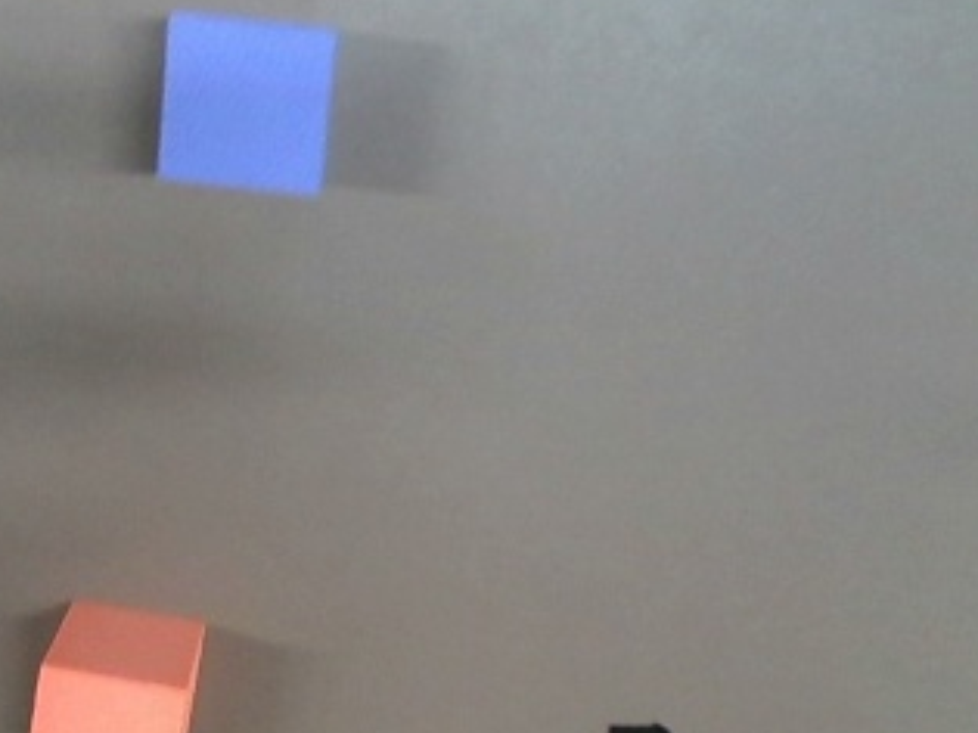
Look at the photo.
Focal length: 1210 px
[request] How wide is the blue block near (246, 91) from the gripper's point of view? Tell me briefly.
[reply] The width of the blue block near (246, 91) is 6.0 cm.
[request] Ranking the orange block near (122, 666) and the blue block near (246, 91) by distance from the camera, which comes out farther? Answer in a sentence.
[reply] Out of the orange block near (122, 666) and the blue block near (246, 91), the one further from the camera is the orange block.
